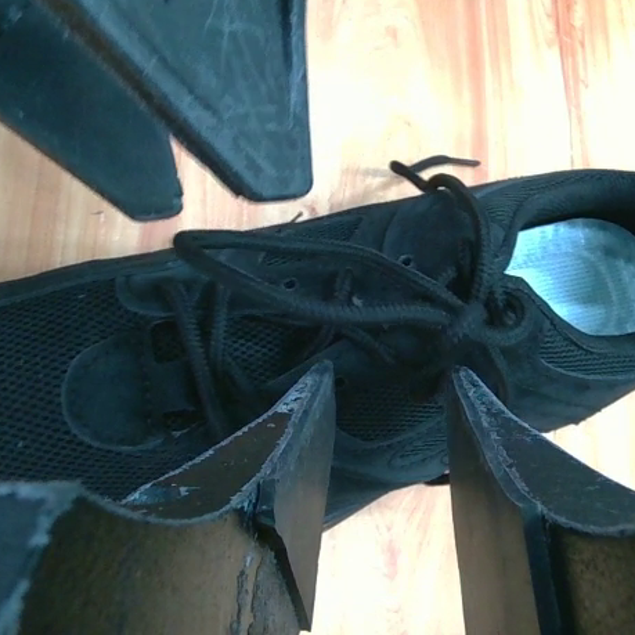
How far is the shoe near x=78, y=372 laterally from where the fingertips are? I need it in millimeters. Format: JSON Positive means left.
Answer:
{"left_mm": 73}
